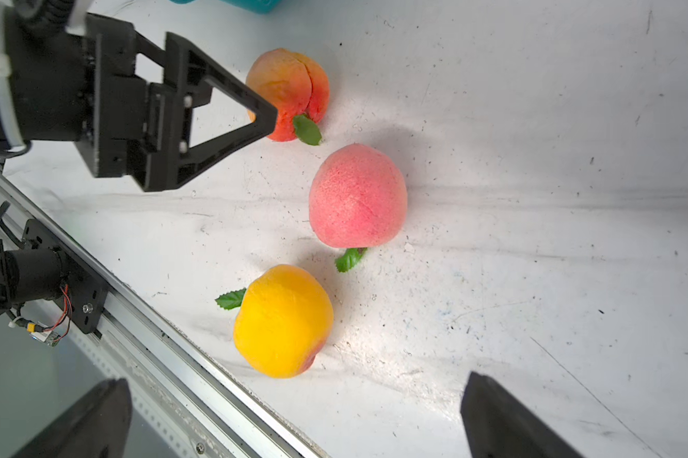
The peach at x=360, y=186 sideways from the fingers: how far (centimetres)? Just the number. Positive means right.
4.2
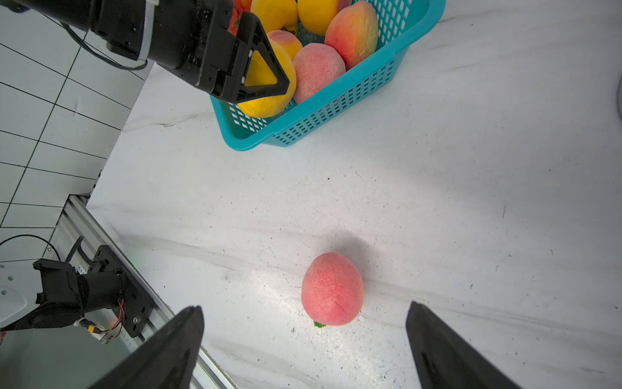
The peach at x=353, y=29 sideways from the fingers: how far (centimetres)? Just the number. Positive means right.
5.9
